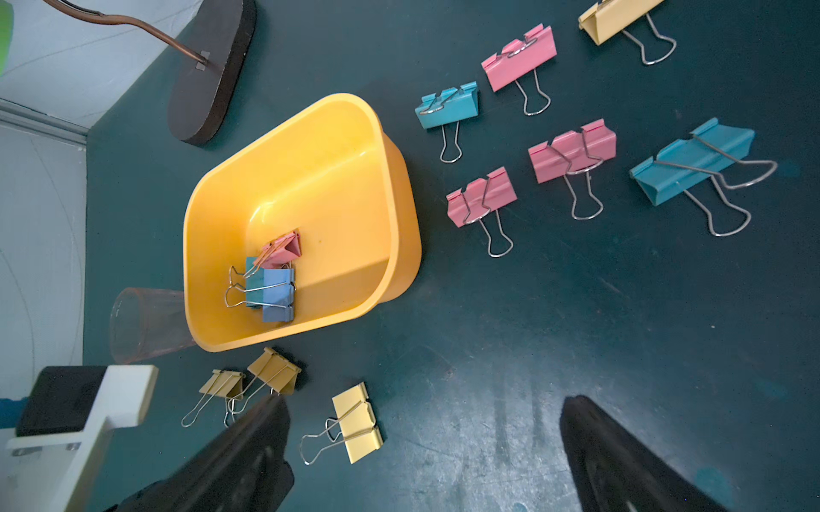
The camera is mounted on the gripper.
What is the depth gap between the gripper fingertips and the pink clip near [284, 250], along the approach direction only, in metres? The pink clip near [284, 250]: 0.203 metres.
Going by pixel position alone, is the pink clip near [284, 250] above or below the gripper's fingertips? The pink clip near [284, 250] appears above the gripper's fingertips in the picture.
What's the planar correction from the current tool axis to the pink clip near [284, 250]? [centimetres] Go 14.0 centimetres left and 4.5 centimetres down.
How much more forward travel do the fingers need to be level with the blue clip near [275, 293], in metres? That'd be 0.184 metres.
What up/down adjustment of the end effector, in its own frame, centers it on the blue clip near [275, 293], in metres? It's 0.082 metres down.
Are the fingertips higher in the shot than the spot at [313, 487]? Yes.
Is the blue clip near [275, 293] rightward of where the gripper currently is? No
